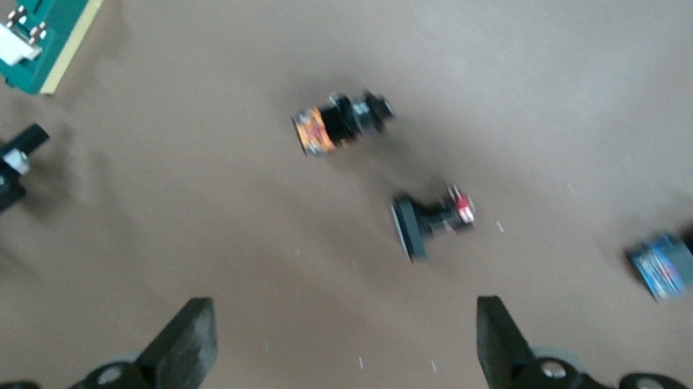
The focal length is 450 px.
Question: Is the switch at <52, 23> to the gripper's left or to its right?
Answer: left

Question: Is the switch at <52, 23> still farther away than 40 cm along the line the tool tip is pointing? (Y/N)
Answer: N

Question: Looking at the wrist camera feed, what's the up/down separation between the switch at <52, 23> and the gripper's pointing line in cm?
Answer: up by 14.0 cm

